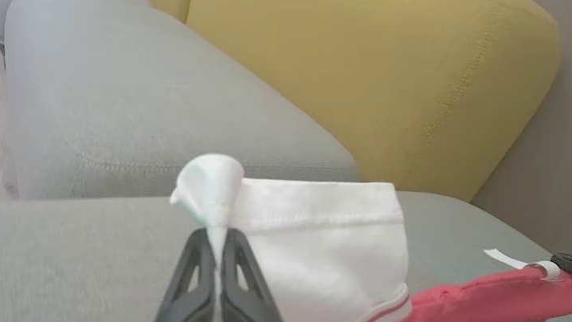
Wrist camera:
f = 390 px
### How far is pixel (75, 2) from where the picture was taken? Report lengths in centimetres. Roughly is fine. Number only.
107

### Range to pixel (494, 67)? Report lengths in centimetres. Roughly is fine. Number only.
74

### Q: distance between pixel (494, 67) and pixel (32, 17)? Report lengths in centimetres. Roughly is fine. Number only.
101

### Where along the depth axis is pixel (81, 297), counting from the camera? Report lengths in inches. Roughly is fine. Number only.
9

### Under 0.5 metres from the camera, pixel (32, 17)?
no

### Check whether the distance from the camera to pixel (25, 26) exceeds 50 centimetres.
yes

